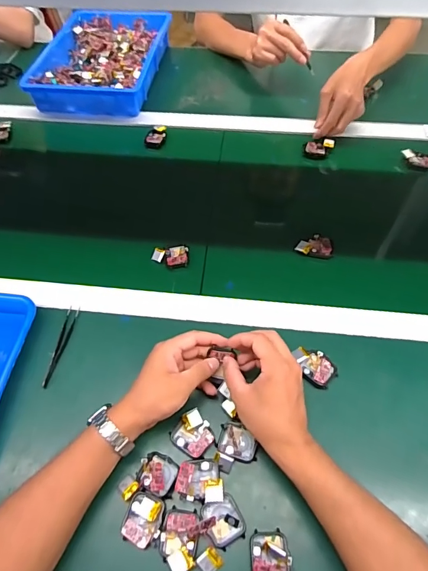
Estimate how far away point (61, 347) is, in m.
0.524
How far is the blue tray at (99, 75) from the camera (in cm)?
90.6
